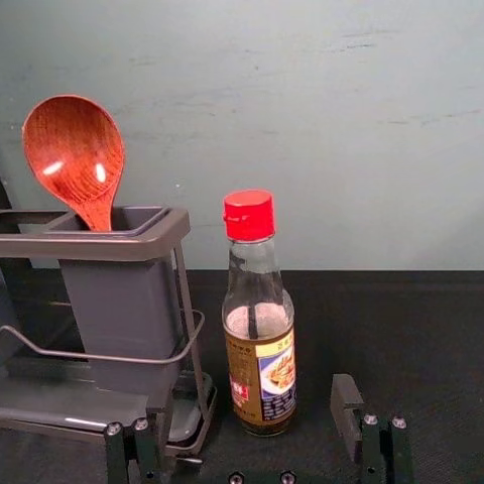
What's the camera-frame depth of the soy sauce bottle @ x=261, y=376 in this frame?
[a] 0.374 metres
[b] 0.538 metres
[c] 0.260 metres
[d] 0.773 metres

[c]

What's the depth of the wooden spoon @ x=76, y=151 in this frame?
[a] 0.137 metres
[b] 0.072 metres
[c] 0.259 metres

[c]

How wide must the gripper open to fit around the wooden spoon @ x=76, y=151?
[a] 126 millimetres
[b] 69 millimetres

[b]

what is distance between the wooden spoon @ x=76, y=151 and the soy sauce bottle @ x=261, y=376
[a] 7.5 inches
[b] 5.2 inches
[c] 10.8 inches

[a]

